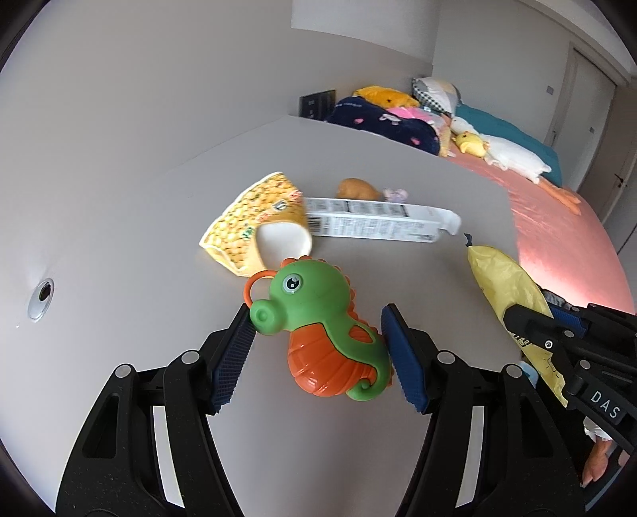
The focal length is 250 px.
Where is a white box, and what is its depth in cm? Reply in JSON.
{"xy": [330, 218], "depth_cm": 21.9}
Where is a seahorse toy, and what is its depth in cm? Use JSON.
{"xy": [337, 354], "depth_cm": 9.2}
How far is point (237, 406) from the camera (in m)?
0.129
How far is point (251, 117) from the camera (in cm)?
41.5
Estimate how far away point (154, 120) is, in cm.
24.9
